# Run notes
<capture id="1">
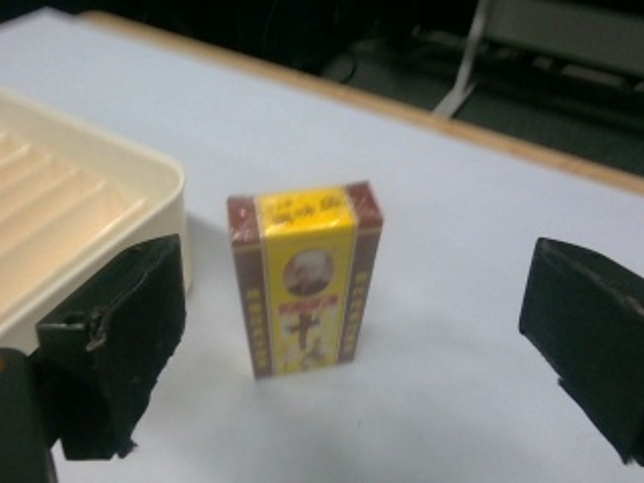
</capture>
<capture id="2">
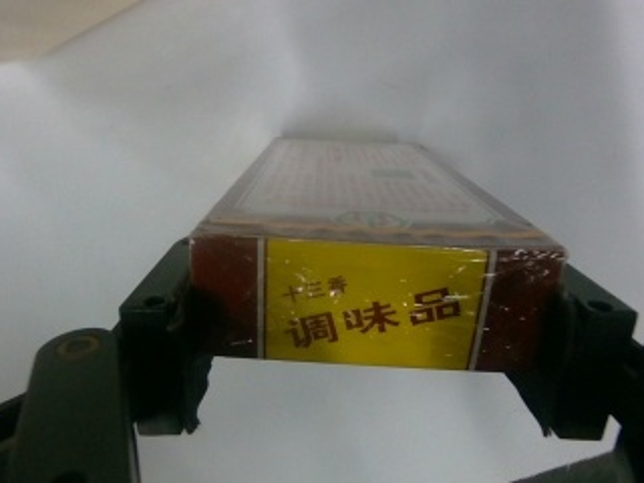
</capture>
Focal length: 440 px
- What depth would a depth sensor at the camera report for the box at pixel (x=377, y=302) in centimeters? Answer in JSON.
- {"value_cm": 7.1}
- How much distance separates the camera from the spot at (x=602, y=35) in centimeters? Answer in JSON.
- {"value_cm": 17.7}
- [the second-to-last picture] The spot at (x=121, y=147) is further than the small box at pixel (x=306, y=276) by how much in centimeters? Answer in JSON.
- {"value_cm": 5.7}
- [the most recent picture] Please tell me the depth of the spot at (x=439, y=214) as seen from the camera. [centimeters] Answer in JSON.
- {"value_cm": 8.8}
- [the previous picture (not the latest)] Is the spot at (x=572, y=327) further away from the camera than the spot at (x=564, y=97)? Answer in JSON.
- {"value": false}
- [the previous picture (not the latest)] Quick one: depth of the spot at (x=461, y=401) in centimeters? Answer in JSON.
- {"value_cm": 24.7}
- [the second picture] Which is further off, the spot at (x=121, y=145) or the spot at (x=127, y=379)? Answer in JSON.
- {"value": "spot at (x=121, y=145)"}
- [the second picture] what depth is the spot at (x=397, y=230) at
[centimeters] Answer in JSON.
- {"value_cm": 7.6}
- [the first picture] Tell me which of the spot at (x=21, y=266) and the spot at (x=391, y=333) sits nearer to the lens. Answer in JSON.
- {"value": "spot at (x=21, y=266)"}
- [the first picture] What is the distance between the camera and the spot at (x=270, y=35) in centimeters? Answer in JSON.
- {"value_cm": 157.0}
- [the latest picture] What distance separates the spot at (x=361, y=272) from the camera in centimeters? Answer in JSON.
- {"value_cm": 7.0}
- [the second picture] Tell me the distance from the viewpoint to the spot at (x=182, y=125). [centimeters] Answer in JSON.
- {"value_cm": 18.5}
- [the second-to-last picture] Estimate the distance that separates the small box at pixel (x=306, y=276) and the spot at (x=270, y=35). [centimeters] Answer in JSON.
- {"value_cm": 159.0}
